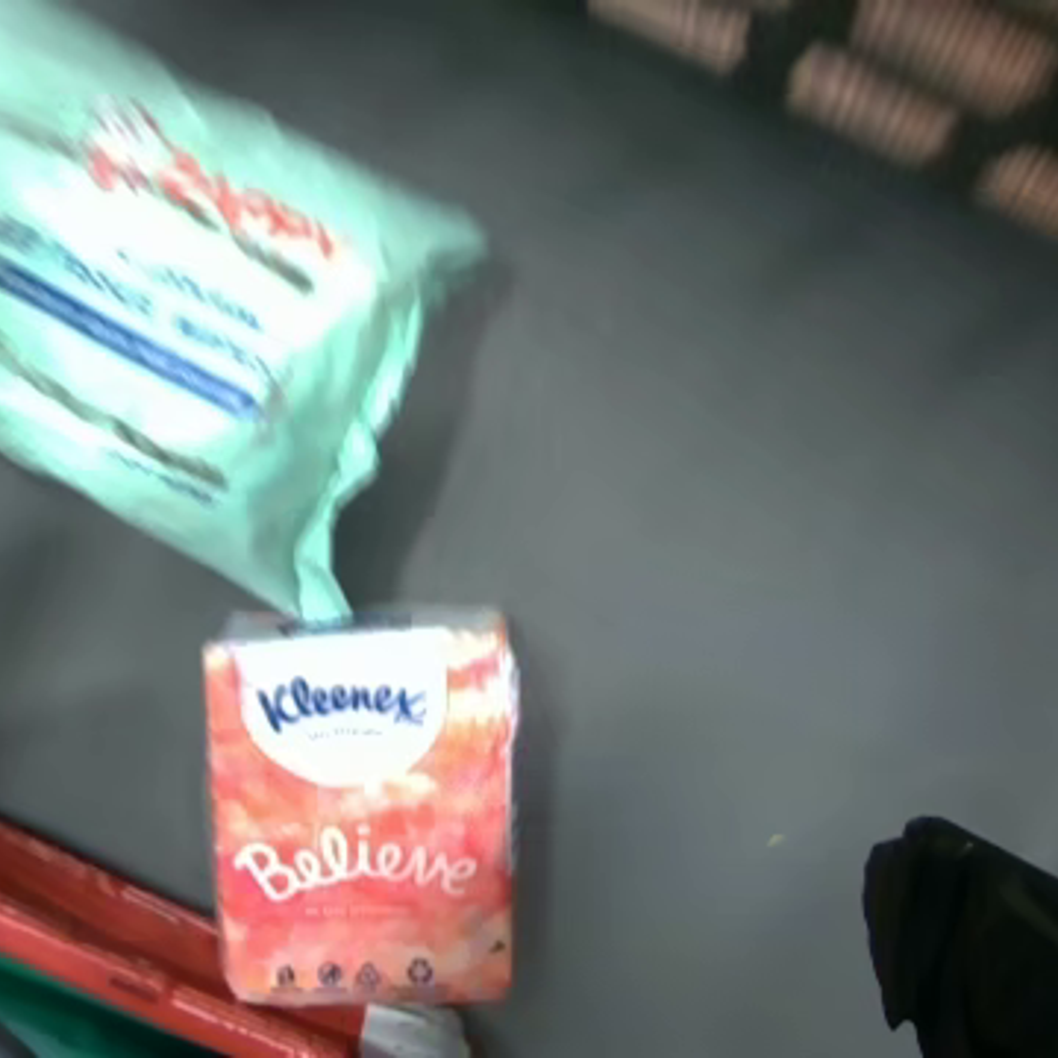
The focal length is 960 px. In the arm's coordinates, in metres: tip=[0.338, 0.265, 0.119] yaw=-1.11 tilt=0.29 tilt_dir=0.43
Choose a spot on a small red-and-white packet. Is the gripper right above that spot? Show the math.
Small red-and-white packet: pixel (365, 709)
Going straight down, the gripper lands at: (429, 653)
Gap right in the image ~ -0.011 m
Gap up in the image ~ -0.010 m
Image right, in the arm's axes = (cos(yaw), sin(yaw)) = (cos(-1.11), sin(-1.11)) = (0.445, -0.896)
Image up, in the arm's axes = (-sin(yaw), cos(yaw)) = (0.896, 0.445)
Move = gap right * image right + gap up * image up = -0.011 * (0.445, -0.896) + (-0.010) * (0.896, 0.445) = (-0.014, 0.005) m
Target = tip + move = (0.338, 0.265) + (-0.014, 0.005) = (0.324, 0.270) m
Length of the move = sqrt((-0.014)**2 + 0.005**2) = 0.015 m
Lined up (within 0.02 m)? 0.015 < 0.02, so yes
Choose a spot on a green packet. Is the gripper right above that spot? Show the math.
Green packet: pixel (39, 239)
Going straight down, the gripper lands at: (429, 653)
Gap right in the image ~ -0.062 m
Gap up in the image ~ 0.069 m
Image right, in the arm's axes = (cos(yaw), sin(yaw)) = (cos(-1.11), sin(-1.11)) = (0.445, -0.896)
Image up, in the arm's axes = (-sin(yaw), cos(yaw)) = (0.896, 0.445)
Move = gap right * image right + gap up * image up = -0.062 * (0.445, -0.896) + 0.069 * (0.896, 0.445) = (0.034, 0.086) m
Target = tip + move = (0.338, 0.265) + (0.034, 0.086) = (0.372, 0.351) m
Length of the move = sqrt(0.034**2 + 0.086**2) = 0.092 m
Lined up (within 0.02 m)? 0.092 >= 0.02, so no
